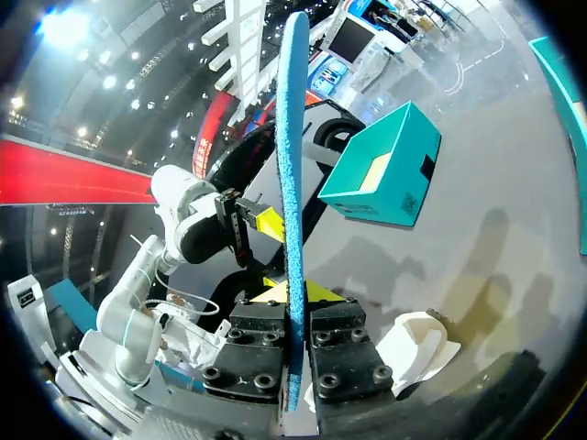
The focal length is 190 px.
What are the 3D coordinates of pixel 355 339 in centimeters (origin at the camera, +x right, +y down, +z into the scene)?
(2.3, 5.1, 6.3)

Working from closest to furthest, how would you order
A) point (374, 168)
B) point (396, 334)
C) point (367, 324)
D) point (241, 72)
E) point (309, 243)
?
point (396, 334) < point (367, 324) < point (374, 168) < point (309, 243) < point (241, 72)

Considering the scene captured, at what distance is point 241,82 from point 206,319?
316.77 inches

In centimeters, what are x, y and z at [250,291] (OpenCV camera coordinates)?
(-67.2, 114.2, 256.9)

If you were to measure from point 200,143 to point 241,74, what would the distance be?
330.9 centimetres

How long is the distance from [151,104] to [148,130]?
35.40 inches

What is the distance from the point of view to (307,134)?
2655 mm

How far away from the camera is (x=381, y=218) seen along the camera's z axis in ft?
1.590

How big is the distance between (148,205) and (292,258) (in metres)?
7.428

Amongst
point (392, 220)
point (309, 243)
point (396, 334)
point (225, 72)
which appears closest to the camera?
point (396, 334)

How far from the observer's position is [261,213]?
0.211m

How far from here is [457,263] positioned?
0.239 metres

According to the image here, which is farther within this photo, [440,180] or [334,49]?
[334,49]

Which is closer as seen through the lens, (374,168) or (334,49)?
(374,168)

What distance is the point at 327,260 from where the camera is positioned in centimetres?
67.9

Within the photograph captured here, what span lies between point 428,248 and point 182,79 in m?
7.126

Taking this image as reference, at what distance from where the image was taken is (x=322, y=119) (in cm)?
272.4

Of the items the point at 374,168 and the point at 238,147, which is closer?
the point at 374,168

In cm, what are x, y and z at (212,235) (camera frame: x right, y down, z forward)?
(-12.1, 3.4, 25.7)

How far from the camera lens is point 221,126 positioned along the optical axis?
20.806 feet

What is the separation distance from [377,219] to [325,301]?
1.570 feet

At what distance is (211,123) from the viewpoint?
20.386ft

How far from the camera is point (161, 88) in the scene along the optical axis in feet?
12.903
